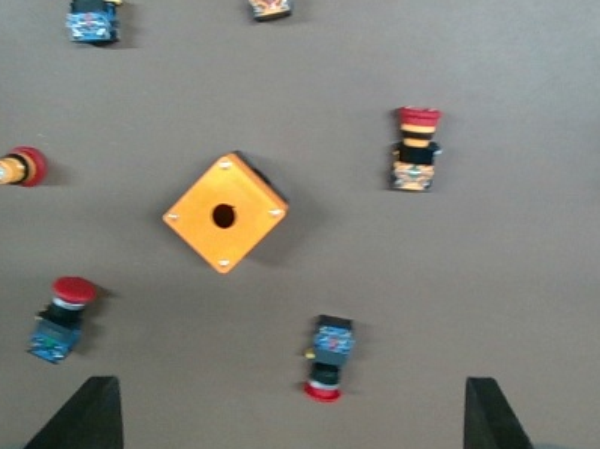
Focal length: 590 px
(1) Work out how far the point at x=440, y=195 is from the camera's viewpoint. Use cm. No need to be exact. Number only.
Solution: 55
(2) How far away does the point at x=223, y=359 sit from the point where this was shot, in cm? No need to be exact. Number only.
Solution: 60
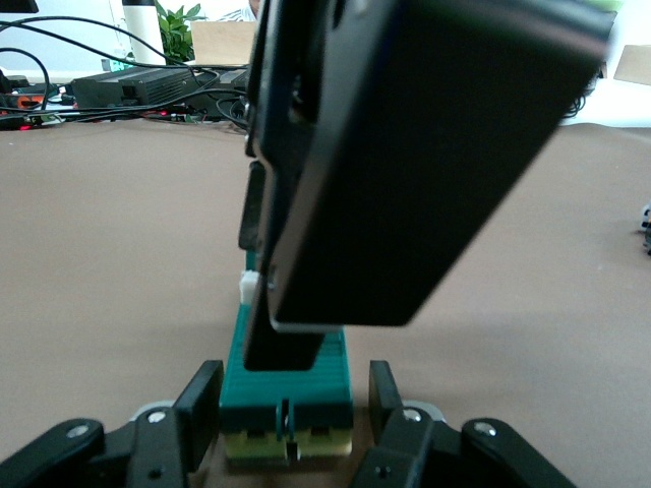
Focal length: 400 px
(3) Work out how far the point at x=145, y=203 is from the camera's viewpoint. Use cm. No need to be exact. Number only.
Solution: 33
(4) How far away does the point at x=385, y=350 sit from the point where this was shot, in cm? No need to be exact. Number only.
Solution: 19
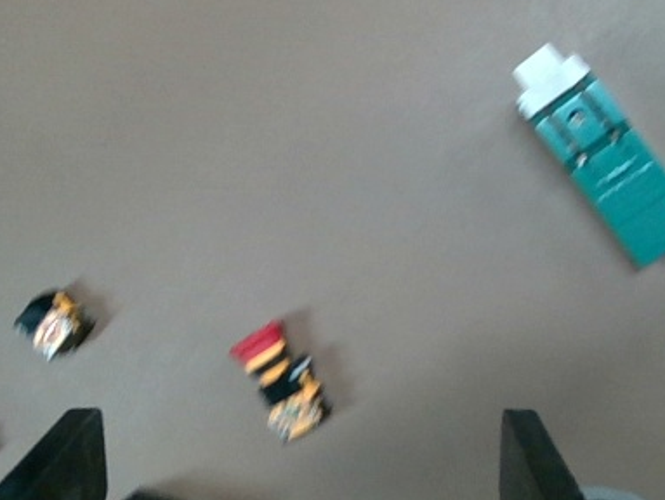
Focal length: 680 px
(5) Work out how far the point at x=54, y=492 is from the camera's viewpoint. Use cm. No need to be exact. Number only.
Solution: 13
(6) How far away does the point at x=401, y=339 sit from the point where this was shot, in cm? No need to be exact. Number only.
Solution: 46
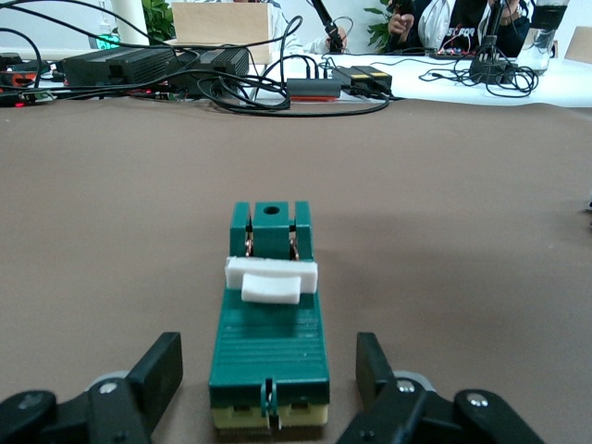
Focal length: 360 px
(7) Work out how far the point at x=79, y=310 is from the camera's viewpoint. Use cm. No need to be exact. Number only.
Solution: 19
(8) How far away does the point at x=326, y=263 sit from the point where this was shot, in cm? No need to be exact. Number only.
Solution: 23
